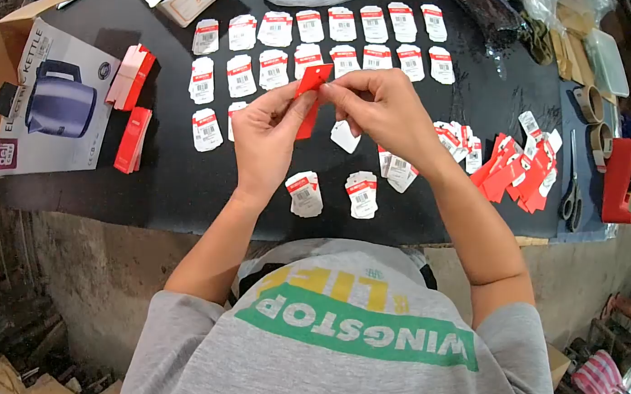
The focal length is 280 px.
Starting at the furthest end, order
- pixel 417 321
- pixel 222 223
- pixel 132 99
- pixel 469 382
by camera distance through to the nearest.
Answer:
pixel 132 99 > pixel 222 223 > pixel 417 321 > pixel 469 382

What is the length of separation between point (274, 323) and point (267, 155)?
151mm

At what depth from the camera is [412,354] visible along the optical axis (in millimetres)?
195

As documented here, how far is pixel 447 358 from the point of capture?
18.9cm

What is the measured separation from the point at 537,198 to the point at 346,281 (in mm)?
412

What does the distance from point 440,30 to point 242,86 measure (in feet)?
1.100

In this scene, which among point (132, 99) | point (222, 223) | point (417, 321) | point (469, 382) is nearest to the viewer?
point (469, 382)

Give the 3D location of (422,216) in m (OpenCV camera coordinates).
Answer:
(0.165, 0.030, 0.408)

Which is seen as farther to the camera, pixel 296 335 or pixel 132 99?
pixel 132 99

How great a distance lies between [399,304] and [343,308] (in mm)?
57

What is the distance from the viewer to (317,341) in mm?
204

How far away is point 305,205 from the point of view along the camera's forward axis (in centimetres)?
40.0

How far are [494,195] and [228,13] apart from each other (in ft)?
1.738

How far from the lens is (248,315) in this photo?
0.688 feet

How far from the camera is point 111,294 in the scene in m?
1.277

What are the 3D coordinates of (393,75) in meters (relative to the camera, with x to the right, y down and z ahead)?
(0.070, -0.105, 0.220)

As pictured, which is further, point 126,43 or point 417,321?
point 126,43

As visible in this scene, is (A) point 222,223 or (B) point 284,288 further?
(A) point 222,223

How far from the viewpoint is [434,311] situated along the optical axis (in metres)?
0.238

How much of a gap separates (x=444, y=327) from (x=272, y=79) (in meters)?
0.380

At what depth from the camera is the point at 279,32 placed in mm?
371

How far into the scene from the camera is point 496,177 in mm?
389

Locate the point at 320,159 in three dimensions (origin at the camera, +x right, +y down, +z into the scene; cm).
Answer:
(0.8, -5.4, 39.5)
